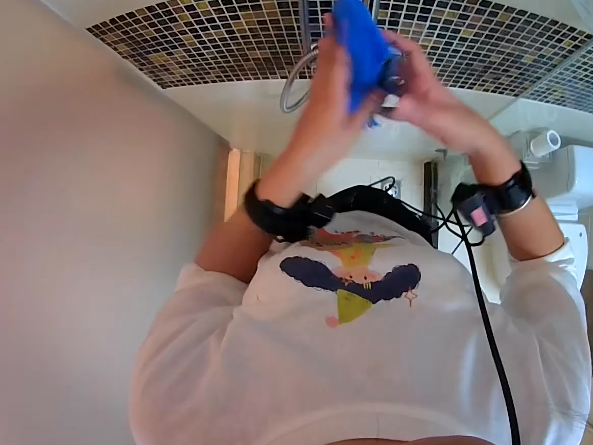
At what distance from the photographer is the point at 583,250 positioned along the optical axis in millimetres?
828

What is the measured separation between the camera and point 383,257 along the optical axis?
0.29 m

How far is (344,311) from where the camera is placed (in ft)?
0.81

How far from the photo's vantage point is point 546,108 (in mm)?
684

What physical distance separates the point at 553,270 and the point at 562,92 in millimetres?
518

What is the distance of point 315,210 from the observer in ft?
1.14

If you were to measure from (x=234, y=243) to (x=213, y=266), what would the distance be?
39 millimetres

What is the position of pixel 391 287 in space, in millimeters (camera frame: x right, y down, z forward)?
(82, 58, 264)

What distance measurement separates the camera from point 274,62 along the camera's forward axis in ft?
1.86

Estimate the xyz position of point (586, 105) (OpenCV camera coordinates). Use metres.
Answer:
(0.724, -0.292, 0.494)

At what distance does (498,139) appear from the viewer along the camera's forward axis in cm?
25.6

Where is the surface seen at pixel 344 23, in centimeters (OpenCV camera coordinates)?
(4.1, -19.2, 25.6)

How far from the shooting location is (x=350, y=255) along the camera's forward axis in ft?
0.95

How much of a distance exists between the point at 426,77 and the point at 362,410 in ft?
0.91

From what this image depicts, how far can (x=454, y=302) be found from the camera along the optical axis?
0.804 ft

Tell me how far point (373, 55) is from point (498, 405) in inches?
12.21

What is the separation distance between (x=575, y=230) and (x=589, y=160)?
13.41 inches
